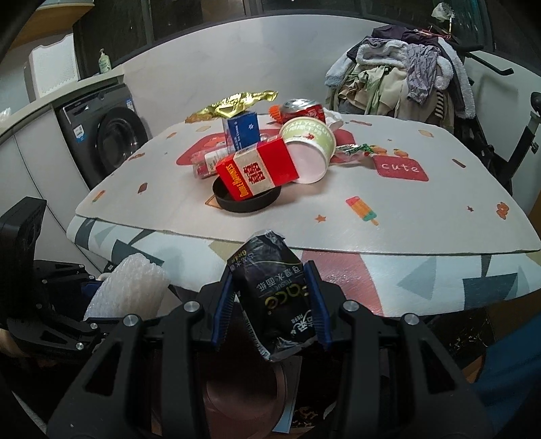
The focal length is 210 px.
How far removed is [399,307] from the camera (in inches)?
5.74

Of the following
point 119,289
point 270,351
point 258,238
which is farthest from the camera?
point 119,289

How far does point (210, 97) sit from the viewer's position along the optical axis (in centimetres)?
109.2

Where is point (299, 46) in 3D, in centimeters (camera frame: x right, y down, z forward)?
(16.2, -97.6, 88.9)

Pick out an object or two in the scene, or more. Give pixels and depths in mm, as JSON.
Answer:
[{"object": "gold wrapper", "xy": [237, 105], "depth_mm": 256}, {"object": "blue box", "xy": [242, 130], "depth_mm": 248}, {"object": "red can", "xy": [304, 110], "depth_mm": 255}, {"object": "yogurt cup", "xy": [311, 152], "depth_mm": 239}, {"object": "black round lid", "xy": [248, 202], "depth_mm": 243}, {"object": "black tissue packet", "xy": [274, 290], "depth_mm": 98}]

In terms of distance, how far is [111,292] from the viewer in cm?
13.3

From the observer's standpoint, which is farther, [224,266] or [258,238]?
[224,266]

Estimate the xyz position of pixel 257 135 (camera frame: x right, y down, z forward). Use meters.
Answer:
(-0.017, -0.105, 0.256)

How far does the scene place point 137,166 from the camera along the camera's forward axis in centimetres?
44.7

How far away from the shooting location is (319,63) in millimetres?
956

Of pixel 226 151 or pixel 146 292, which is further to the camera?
pixel 226 151

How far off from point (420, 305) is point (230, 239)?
20.8 centimetres

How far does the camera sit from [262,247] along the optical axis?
11.1cm

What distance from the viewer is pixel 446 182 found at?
0.815 feet

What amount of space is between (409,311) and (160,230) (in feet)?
0.994

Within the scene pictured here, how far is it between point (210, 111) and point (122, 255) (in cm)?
23.5

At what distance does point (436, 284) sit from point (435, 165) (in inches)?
10.17

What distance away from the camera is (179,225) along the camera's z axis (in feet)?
0.842
